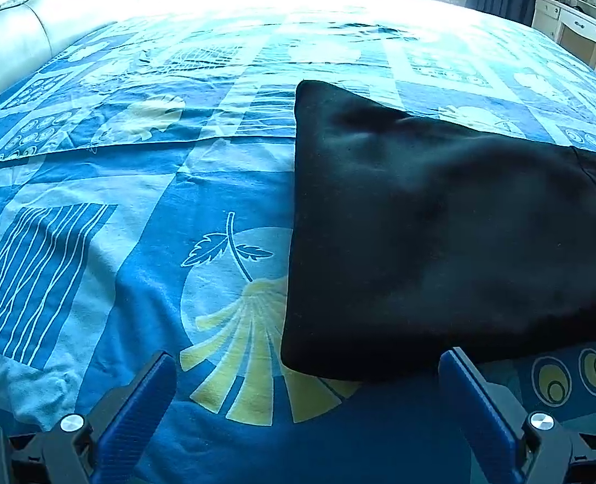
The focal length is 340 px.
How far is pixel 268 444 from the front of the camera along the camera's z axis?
0.145m

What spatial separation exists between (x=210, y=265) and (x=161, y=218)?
6.9cm

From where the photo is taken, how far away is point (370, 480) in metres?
0.131

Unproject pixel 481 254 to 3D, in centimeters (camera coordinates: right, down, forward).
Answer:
(10.1, 0.6, 16.6)

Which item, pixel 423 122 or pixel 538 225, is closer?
pixel 538 225

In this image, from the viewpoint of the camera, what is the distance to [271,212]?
0.253m

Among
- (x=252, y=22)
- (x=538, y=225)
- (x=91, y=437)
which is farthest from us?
(x=252, y=22)

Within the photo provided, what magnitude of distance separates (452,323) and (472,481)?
0.090m

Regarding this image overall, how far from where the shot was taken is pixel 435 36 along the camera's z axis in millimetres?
659

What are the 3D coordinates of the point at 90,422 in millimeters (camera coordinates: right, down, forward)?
(-55, 46, 66)

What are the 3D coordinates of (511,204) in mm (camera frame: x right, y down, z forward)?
(143, -27, 193)

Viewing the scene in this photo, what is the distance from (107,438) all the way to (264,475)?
10.2cm

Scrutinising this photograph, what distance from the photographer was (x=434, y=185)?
0.200m

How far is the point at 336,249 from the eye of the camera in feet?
0.528

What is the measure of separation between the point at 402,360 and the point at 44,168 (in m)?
0.439

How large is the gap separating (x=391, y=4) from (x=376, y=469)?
1.285 meters

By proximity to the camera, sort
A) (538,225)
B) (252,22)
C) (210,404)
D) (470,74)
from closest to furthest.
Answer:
(210,404) < (538,225) < (470,74) < (252,22)

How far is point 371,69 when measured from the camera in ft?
1.512

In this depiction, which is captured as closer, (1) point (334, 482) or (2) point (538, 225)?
(1) point (334, 482)

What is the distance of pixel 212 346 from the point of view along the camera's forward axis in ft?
0.591

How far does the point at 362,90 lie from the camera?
403 mm

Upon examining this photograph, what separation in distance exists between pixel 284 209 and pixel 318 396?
142 mm

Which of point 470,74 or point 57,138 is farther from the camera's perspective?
point 470,74
